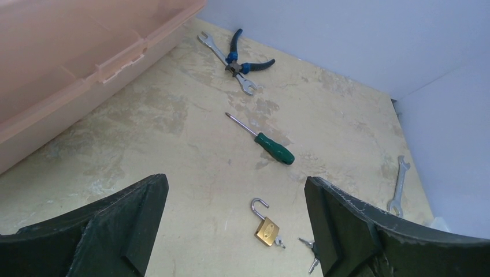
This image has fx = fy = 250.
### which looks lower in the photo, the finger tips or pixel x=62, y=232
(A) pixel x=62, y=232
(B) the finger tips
A

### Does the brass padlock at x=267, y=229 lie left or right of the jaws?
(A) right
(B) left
A

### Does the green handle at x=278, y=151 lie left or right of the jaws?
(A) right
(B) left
A

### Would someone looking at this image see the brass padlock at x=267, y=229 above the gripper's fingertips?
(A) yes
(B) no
B

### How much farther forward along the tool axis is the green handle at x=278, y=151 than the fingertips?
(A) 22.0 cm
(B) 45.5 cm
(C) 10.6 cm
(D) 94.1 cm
A

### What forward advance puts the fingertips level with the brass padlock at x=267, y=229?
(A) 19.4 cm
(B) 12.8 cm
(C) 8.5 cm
C

